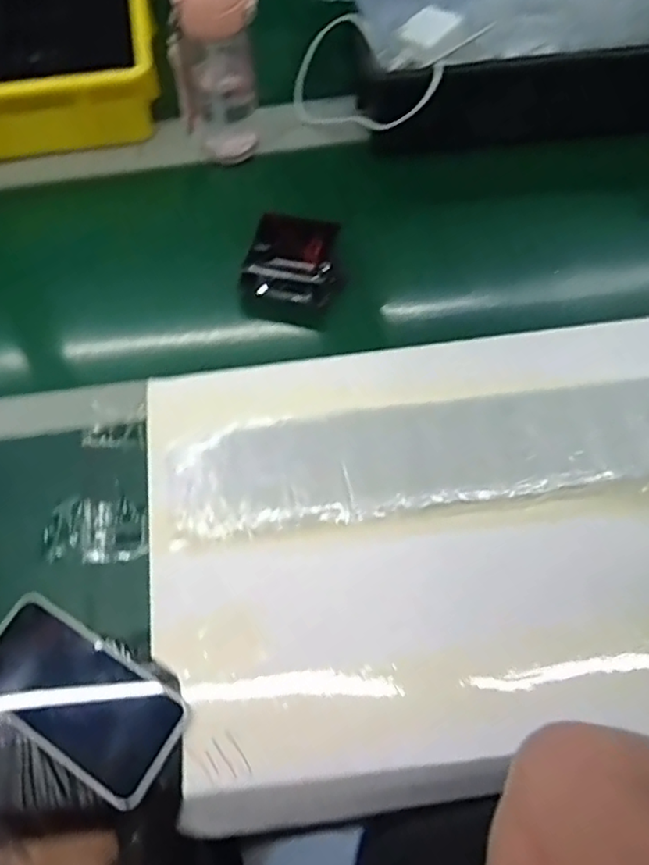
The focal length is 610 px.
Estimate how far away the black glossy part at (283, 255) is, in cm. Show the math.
Opposite edges: (242, 263), (336, 280)
Actual span ≈ 9.8 cm
Apparent span = √((336 - 242)² + (280 - 263)²) = 96 px
Depth = focal length · actual span / apparent span = 610 · 9.8 / 96 = 62.3 cm
